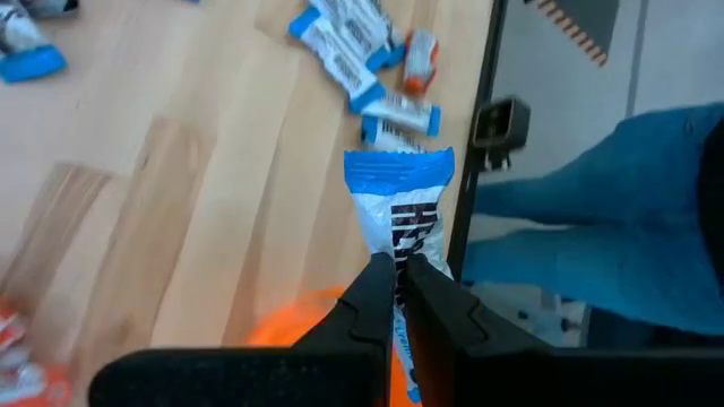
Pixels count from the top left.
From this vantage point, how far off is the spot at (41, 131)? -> about 0.226m
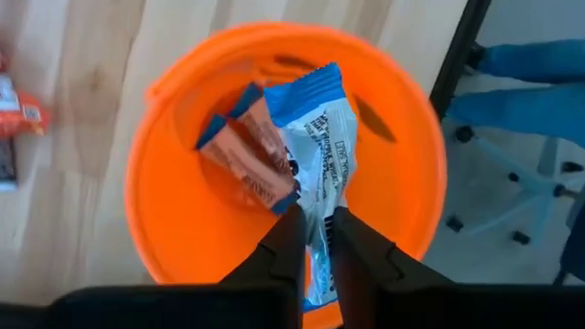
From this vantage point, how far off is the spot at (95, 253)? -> about 0.240m
